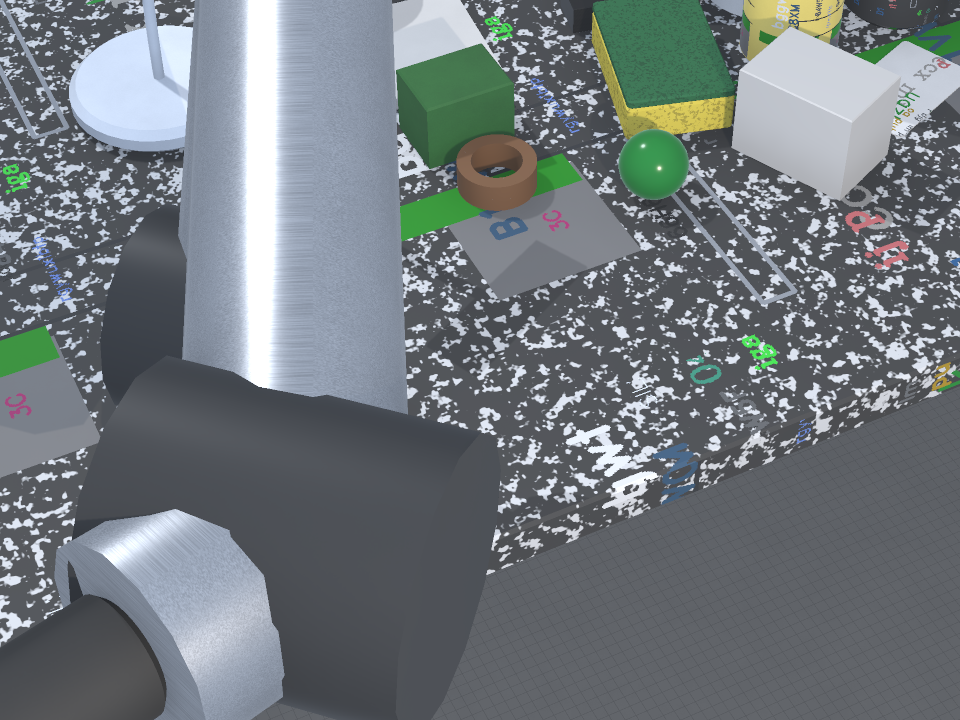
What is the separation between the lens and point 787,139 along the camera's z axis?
1175 mm

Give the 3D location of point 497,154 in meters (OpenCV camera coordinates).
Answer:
(0.011, -0.128, 1.197)

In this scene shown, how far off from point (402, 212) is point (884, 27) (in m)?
0.36

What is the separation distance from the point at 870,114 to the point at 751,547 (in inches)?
29.05

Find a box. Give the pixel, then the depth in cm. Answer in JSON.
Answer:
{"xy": [815, 112], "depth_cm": 114.6}

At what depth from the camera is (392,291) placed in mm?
709

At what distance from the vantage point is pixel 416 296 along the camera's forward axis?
3.700 ft

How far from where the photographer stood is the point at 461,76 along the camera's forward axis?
3.904 ft

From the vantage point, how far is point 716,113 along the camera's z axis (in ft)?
3.98

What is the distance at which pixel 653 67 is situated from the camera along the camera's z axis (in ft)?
4.00

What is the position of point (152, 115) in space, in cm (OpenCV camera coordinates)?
(-20.7, -15.4, 121.7)

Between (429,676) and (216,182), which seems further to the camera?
(216,182)

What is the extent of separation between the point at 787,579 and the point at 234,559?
1.24m

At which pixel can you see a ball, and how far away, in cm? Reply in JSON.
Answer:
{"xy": [653, 164], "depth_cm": 115.0}

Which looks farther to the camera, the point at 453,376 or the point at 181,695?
the point at 453,376

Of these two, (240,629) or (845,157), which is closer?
(240,629)

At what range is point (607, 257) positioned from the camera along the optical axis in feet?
3.76

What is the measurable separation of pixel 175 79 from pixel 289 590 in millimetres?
693

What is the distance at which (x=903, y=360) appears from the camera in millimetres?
1086
